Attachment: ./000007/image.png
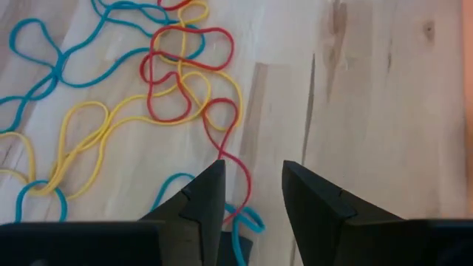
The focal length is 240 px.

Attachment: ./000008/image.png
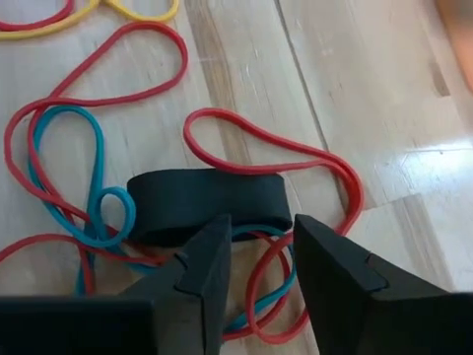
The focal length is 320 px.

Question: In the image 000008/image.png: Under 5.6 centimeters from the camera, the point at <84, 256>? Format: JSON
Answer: {"answer": false}

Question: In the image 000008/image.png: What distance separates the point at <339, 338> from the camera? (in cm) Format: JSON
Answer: {"answer_cm": 7.3}

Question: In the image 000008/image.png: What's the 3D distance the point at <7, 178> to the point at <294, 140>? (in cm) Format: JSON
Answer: {"answer_cm": 10.6}

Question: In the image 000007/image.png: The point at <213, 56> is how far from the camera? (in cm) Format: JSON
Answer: {"answer_cm": 19.6}

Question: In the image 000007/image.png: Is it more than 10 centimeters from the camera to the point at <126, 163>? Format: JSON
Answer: {"answer": true}

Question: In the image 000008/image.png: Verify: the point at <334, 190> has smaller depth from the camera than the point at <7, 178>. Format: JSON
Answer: {"answer": false}

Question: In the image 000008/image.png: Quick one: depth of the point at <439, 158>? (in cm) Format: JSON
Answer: {"answer_cm": 15.7}

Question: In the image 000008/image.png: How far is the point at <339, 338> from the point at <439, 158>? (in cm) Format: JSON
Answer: {"answer_cm": 12.3}

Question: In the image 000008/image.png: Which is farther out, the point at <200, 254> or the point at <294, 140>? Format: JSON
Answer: {"answer": "point at <294, 140>"}

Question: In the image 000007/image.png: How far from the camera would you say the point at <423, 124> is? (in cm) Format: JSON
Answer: {"answer_cm": 16.4}

